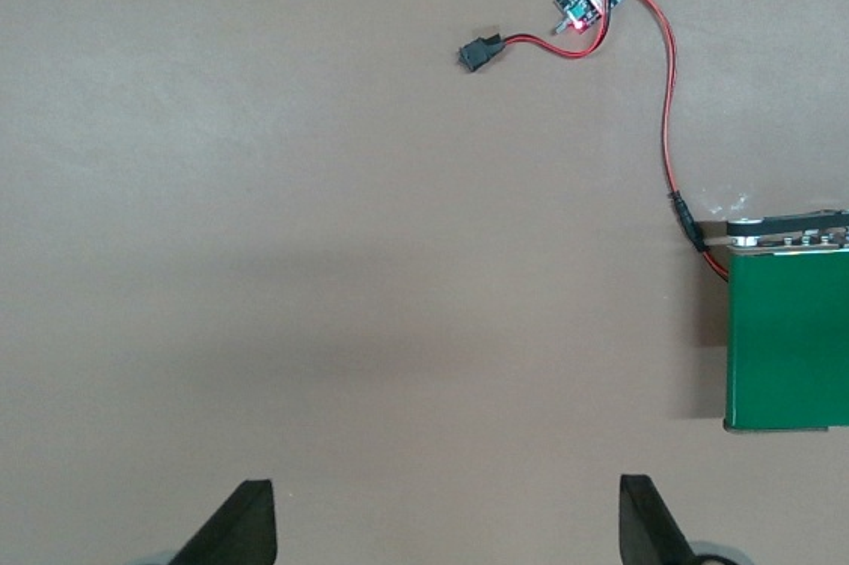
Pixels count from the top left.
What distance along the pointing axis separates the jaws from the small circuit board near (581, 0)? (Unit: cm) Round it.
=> 34
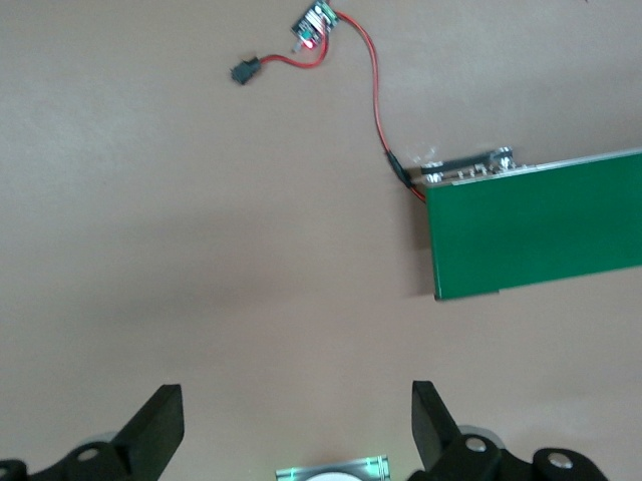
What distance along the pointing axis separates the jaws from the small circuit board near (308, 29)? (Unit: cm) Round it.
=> 33
